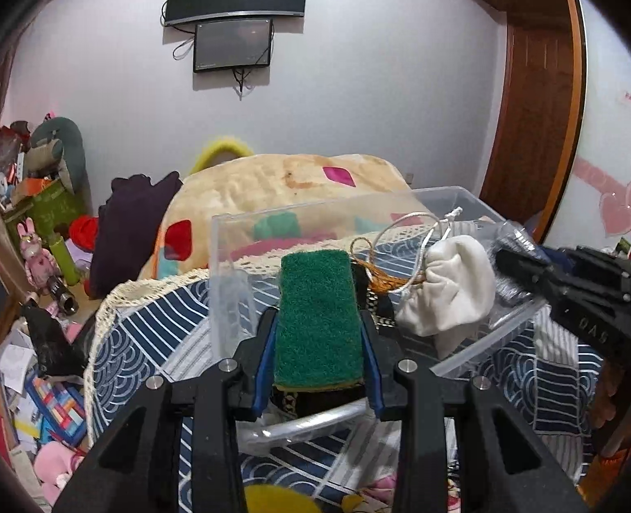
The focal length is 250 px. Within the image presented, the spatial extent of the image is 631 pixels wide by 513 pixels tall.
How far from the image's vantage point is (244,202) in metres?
0.564

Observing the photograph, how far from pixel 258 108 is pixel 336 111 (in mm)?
462

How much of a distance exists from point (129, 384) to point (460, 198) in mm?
371

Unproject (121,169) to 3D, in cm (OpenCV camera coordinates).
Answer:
(-115.1, -51.0, 109.8)

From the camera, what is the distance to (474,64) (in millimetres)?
1249

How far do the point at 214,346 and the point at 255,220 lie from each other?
0.388 ft

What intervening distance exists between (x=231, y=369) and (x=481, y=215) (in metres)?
0.260

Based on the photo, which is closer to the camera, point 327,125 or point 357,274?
point 357,274

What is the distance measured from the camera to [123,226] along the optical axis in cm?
46.6

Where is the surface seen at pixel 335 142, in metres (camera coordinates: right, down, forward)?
(0.121, -0.704, 1.446)

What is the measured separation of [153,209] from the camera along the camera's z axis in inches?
20.76

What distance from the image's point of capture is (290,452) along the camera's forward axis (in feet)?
0.405

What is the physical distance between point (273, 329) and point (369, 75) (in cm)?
161.9

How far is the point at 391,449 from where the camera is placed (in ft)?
0.398

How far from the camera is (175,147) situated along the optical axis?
116.6 cm

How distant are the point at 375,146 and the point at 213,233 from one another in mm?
1606

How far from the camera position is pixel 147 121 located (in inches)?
39.85

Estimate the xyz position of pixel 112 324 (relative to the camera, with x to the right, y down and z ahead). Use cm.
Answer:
(-21.6, 7.3, 19.6)

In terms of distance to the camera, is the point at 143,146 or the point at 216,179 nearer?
the point at 216,179

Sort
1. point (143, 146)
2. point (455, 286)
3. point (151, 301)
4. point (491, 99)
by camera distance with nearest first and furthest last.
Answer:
point (455, 286) < point (151, 301) < point (143, 146) < point (491, 99)

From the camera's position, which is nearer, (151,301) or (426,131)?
(151,301)

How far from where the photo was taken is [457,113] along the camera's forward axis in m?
1.504

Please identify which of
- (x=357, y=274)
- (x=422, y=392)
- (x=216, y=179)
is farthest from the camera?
(x=216, y=179)
